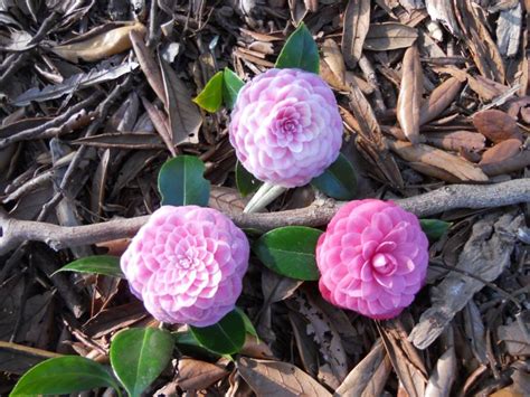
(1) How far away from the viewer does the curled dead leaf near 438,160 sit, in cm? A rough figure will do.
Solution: The camera is 61 centimetres from the curled dead leaf near 438,160.
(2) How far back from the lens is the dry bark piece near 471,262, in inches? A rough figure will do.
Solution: I'd estimate 23 inches.
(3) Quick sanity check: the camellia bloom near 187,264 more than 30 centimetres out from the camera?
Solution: yes
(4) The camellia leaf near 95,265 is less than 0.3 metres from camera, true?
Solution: no
